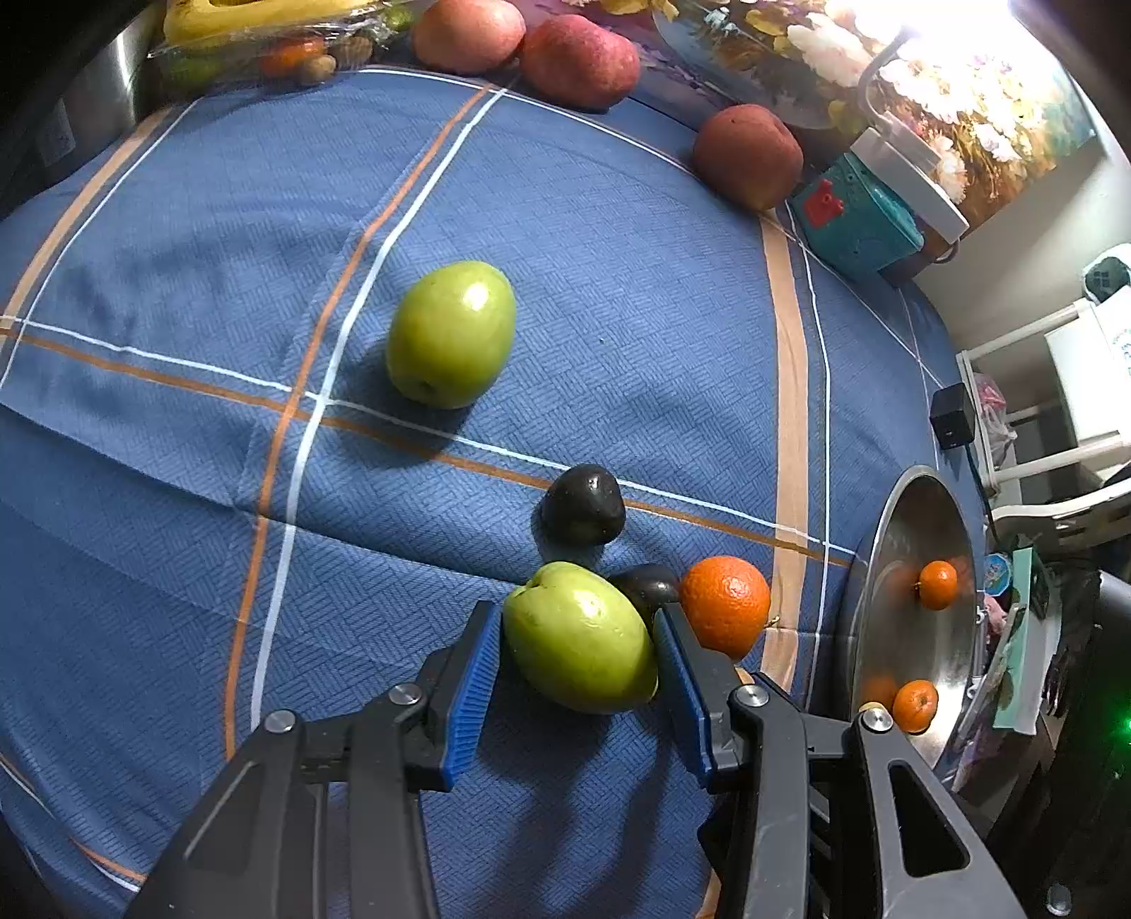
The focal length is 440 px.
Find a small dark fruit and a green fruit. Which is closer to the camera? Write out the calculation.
Small dark fruit: at (583, 505), depth ≈ 13.5 cm
Green fruit: at (575, 633), depth ≈ 10.9 cm
Depths: 10.9 < 13.5
Closer to the camera: green fruit
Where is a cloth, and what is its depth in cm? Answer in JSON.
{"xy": [233, 528], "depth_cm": 10.5}
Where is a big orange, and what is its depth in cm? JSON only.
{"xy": [724, 594], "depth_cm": 13.3}
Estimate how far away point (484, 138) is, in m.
0.164
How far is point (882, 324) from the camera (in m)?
0.292
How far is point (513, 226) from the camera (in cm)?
16.1
